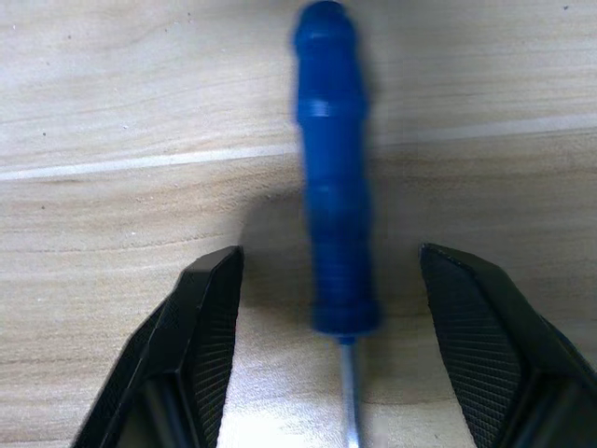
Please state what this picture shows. The picture shows a tool with a blue handle and a thin metal shaft lying on a wood-grained surface between two black gripper fingers.
I'd like the distance from the camera to the blue-handled screwdriver near column 332, row 214. 9.5cm
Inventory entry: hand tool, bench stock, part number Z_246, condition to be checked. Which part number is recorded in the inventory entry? Part number Z_246
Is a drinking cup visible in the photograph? No, there is no drinking cup visible in the photograph.
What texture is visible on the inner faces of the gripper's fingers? The inner faces have fine parallel ridges.
In this image, is point column 357, row 345 over 4.5cm away from the camera? yes
